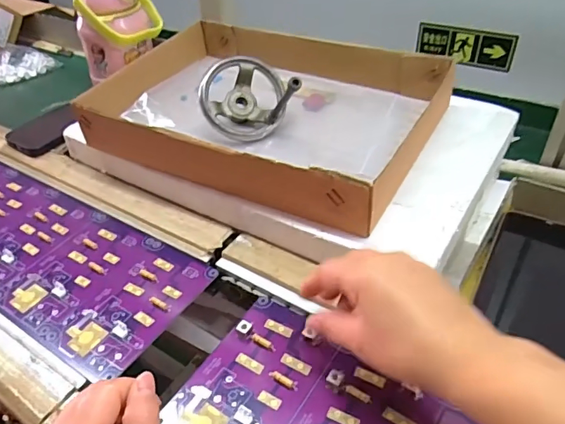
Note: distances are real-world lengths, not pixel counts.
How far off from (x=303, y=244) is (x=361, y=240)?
5.3 centimetres

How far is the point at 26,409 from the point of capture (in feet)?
1.120

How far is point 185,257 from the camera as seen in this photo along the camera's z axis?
463 mm

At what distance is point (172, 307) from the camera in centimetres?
41.6

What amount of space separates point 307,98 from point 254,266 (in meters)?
0.237

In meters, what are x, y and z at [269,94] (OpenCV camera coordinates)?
(-0.016, -0.131, 0.544)

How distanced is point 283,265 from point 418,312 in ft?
0.579

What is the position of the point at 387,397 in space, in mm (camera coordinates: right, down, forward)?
(75, 134, 347)

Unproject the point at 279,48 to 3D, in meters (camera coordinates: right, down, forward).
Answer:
(-0.004, -0.211, 0.631)

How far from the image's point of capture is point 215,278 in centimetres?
44.5

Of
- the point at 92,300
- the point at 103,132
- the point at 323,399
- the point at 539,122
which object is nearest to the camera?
the point at 323,399

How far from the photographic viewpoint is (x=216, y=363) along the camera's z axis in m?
0.372

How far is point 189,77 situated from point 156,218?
0.218m

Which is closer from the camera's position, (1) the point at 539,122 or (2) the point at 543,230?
(2) the point at 543,230

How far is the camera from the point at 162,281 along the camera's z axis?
438 millimetres

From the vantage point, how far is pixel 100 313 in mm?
411

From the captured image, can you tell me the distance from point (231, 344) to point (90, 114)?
0.943 ft

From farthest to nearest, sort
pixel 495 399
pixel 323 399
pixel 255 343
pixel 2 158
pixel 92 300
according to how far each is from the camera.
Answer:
pixel 2 158
pixel 92 300
pixel 255 343
pixel 323 399
pixel 495 399

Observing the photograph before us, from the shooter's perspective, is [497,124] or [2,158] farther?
[2,158]

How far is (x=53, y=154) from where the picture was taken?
23.56 inches

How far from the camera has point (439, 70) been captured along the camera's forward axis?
545 mm

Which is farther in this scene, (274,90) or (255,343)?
(274,90)

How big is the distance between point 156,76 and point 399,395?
1.526 feet
